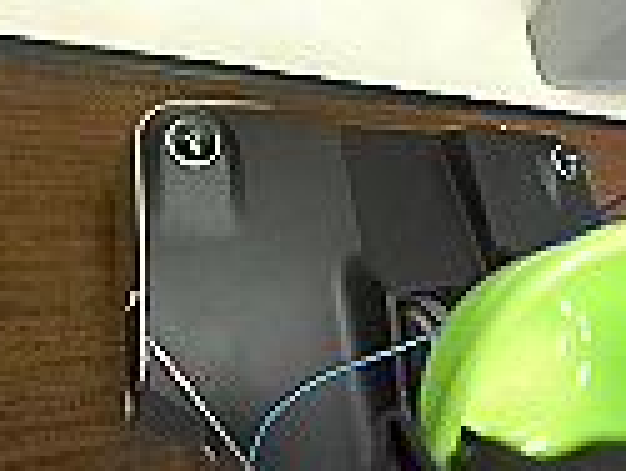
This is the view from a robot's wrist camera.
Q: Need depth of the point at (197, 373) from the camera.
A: 42 centimeters
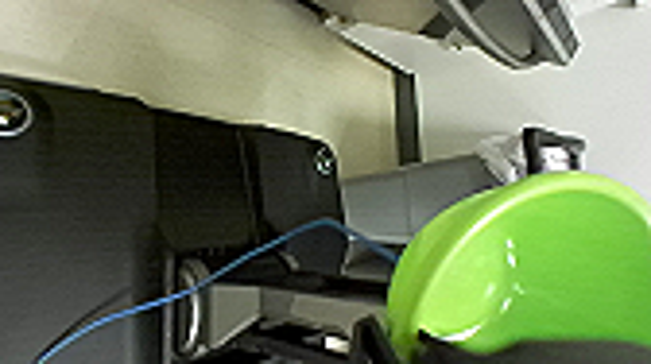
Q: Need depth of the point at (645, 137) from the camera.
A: 103 centimeters
